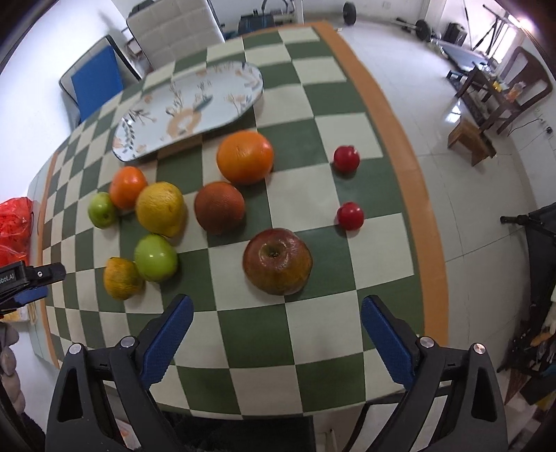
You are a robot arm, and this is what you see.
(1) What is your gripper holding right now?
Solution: Nothing
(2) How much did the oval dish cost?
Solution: Can't tell from the photo
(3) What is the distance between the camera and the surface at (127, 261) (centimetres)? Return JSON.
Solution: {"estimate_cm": 22.3}
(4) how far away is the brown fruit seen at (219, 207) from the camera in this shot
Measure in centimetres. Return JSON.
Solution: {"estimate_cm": 20.1}
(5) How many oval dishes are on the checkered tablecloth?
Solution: There is one oval dish on the tablecloth.
